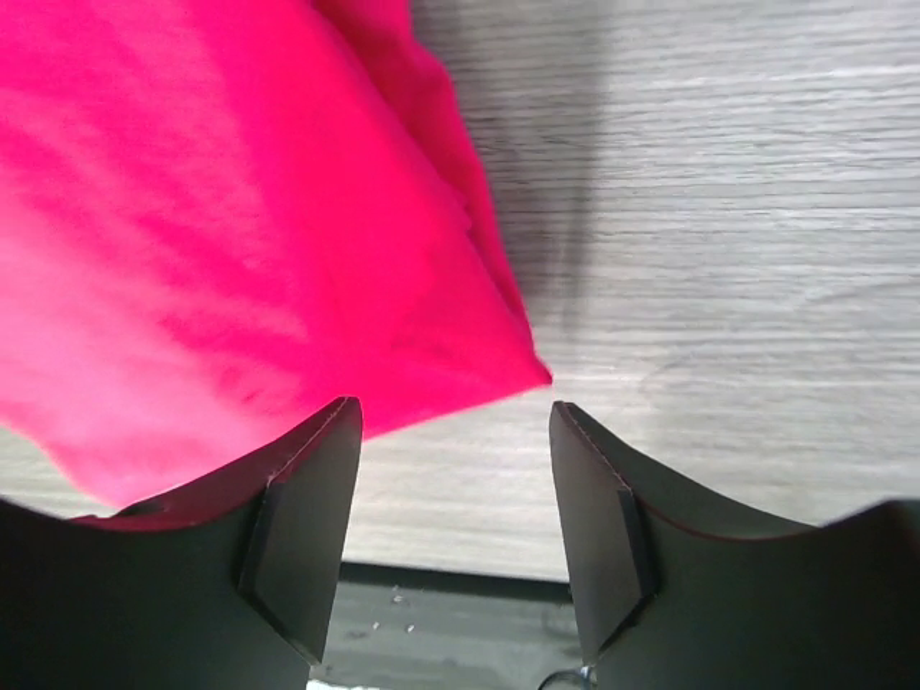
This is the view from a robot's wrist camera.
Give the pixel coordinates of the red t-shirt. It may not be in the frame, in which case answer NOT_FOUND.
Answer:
column 217, row 216
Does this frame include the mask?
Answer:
nope
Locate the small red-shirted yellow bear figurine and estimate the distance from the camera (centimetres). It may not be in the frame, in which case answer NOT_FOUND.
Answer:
NOT_FOUND
